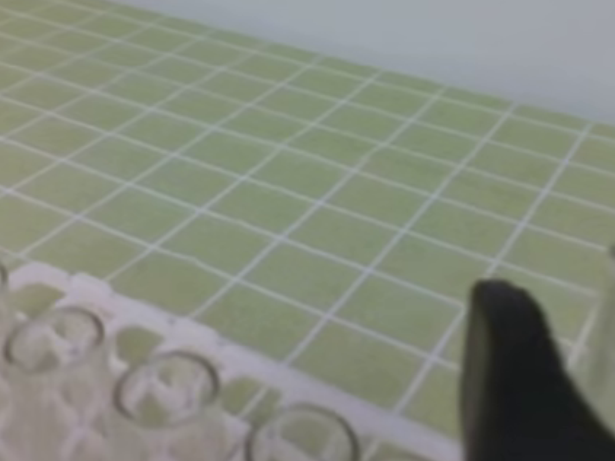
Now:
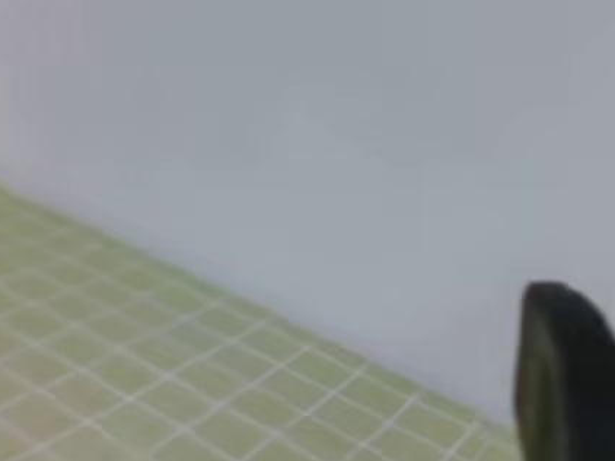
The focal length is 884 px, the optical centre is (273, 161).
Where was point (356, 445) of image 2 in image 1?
[374, 148]
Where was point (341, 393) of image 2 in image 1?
[352, 102]
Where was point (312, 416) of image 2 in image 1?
[321, 126]
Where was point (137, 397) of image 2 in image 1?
[118, 130]
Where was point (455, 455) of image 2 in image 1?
[488, 146]
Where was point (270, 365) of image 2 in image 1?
[268, 86]
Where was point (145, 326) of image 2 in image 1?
[120, 65]
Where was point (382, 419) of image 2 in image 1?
[401, 122]
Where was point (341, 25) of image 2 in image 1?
out of view
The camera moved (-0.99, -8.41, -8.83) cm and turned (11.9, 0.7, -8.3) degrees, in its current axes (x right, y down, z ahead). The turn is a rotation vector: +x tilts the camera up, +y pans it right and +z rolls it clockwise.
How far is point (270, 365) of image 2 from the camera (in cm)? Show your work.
Same point in image 1: (268, 86)
Lens distortion: small
Without the rotation = (268, 86) rotated by (-11.9, -0.7, 8.3) degrees = (255, 269)
Parallax in y = 269 − 365 = -96 px
Pixels from centre = 269 − 161 = 108 px
Depth = (focal length × move down − pixels from centre × move ahead) ÷ parallax = (884 × (-8.41) − 108 × (-8.83)) ÷ (-96) = (-7434.44 − (-953.64)) ÷ (-96) = -6480.8 ÷ (-96) = 67.5 cm
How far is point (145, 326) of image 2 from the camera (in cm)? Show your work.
Same point in image 1: (120, 65)
Lens distortion: small
Without the rotation = (120, 65) rotated by (-11.9, -0.7, 8.3) degrees = (112, 227)
Parallax in y = 227 − 326 = -99 px
Pixels from centre = 227 − 161 = 66 px
Depth = (focal length × move down − pixels from centre × move ahead) ÷ parallax = (884 × (-8.41) − 66 × (-8.83)) ÷ (-99) = (-7434.44 − (-582.78)) ÷ (-99) = -6851.66 ÷ (-99) = 69.2 cm
